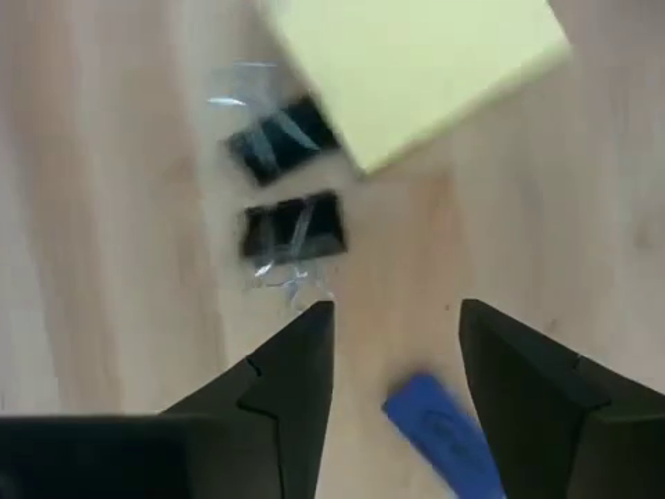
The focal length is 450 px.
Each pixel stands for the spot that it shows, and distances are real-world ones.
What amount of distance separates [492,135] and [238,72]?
0.300 ft

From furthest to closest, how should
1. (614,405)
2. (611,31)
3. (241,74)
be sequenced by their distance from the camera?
(241,74)
(611,31)
(614,405)

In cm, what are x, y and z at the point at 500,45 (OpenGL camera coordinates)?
(5.4, 6.5, -13.9)

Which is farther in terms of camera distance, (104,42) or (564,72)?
(104,42)

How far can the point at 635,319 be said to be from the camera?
0.14m

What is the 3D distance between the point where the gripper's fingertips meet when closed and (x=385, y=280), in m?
0.05

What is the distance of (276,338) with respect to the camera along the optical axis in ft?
0.27

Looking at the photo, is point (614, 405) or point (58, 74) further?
point (58, 74)

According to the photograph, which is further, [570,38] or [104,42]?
[104,42]

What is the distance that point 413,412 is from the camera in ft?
0.49

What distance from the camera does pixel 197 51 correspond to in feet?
0.54

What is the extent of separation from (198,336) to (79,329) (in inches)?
2.00

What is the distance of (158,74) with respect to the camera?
0.17 m

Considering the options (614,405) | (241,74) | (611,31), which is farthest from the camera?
(241,74)

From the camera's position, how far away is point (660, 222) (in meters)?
0.13

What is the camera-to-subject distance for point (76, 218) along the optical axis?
181 mm

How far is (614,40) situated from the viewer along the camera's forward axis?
13.4cm

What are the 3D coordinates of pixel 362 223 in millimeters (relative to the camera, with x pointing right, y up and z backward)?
(11, 9, -156)

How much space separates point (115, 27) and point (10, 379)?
5.77 inches

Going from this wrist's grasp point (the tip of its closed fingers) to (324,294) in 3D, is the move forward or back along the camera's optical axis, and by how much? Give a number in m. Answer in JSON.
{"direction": "forward", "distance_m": 0.052}

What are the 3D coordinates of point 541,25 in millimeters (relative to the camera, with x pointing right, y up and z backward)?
(66, 71, -137)

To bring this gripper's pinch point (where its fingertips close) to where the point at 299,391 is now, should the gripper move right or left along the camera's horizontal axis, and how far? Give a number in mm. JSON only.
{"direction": "left", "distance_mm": 23}

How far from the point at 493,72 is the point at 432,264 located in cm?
6.5

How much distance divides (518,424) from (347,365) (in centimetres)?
8.9

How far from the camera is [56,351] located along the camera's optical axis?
18.6 cm

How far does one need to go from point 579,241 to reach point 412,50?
83 millimetres

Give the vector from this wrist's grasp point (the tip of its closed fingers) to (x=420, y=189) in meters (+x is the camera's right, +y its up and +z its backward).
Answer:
(0.011, 0.039, -0.042)
